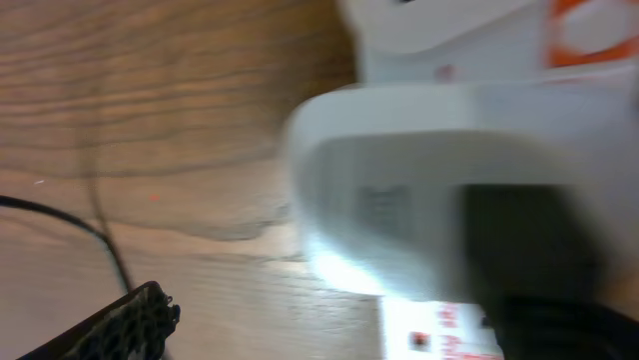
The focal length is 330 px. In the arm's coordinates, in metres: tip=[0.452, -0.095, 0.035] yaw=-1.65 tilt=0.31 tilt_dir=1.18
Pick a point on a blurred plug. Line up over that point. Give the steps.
Blurred plug: pixel (399, 170)
Where the gripper would land: (348, 226)
Error right in the picture ≈ 0.021 m
Error up in the picture ≈ 0.045 m
Picture right, in the arm's axes = (cos(yaw), sin(yaw)) = (cos(-1.65), sin(-1.65)) = (-0.079, -0.997)
Picture up, in the arm's axes = (-sin(yaw), cos(yaw)) = (0.997, -0.079)
Move = error right · picture right + error up · picture up = 0.021 · (-0.079, -0.997) + 0.045 · (0.997, -0.079) = (0.043, -0.024) m
Target = tip + move = (0.452, -0.095) + (0.043, -0.024) = (0.495, -0.119) m
Length of the move = √(0.043² + (-0.024)²) = 0.049 m
Already lined up (within 0.02 m)? 0.049 ≥ 0.02, so no
